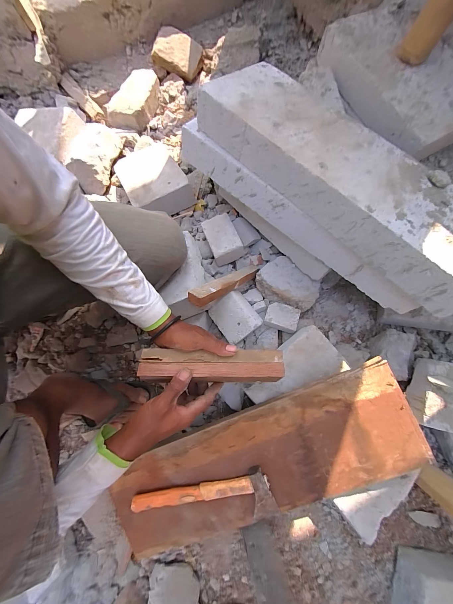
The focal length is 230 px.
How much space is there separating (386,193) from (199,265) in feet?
1.293

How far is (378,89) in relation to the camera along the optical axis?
552 mm

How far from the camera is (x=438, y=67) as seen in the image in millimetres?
546

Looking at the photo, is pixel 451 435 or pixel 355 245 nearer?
pixel 355 245

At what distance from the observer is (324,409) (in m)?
0.413

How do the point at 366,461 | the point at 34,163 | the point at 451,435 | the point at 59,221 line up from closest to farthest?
the point at 34,163
the point at 59,221
the point at 366,461
the point at 451,435

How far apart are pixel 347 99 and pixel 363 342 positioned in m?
0.619

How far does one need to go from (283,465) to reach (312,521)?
0.203 metres

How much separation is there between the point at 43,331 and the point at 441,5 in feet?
3.756

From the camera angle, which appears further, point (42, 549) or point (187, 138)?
point (187, 138)

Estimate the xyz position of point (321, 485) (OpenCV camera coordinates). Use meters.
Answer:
(0.167, 0.322, 0.412)

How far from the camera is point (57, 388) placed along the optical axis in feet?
1.649

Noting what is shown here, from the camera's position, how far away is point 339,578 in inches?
18.71

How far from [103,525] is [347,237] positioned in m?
0.785

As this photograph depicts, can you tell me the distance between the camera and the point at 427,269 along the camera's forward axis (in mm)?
362

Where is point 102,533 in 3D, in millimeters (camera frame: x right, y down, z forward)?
(-272, 510, 516)

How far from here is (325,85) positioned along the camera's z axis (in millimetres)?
579

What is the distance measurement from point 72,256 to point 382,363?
50.9cm

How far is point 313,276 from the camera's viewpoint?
22.57 inches

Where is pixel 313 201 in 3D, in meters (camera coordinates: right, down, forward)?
(0.160, -0.184, 0.429)

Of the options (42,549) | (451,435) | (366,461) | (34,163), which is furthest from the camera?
(451,435)

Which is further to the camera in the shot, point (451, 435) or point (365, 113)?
point (365, 113)

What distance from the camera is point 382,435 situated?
0.402 m
